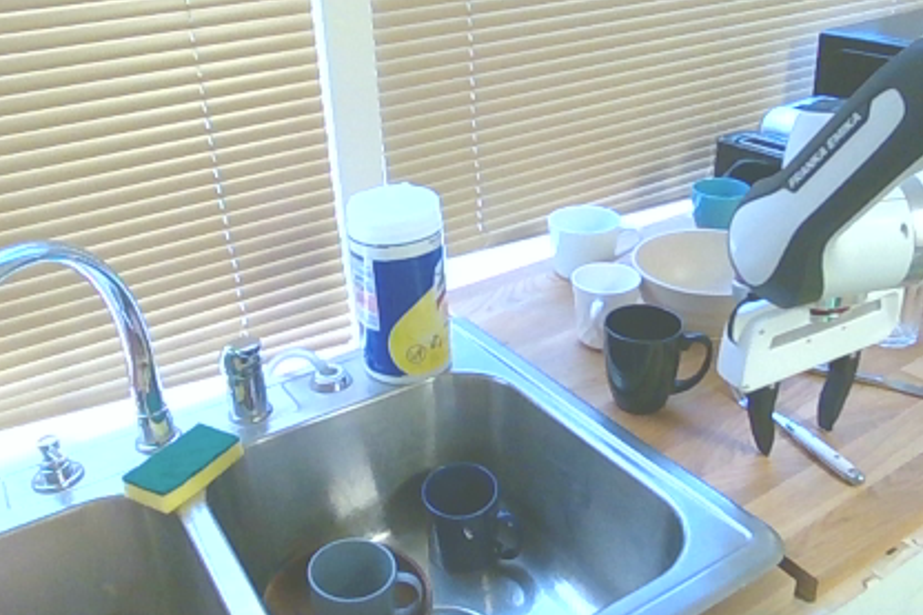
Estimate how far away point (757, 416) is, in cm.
83.4
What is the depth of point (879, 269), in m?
0.636
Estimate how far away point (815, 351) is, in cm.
80.8
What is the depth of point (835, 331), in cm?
81.0
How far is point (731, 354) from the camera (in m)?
0.781
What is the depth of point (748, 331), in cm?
76.2
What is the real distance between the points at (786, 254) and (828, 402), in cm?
33.2
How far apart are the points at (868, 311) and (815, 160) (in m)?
0.307
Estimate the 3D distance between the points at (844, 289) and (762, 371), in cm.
16.5
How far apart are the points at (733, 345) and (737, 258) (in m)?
0.140
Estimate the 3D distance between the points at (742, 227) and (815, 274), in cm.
6.4
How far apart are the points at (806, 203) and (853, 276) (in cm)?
8.1
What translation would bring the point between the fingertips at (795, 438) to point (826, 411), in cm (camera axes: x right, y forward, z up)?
3.4, 0.7, 2.6
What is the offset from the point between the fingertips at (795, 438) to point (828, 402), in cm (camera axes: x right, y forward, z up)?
3.4, 0.1, 3.6
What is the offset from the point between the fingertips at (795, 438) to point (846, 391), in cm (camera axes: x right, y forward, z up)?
4.6, -1.2, 4.9
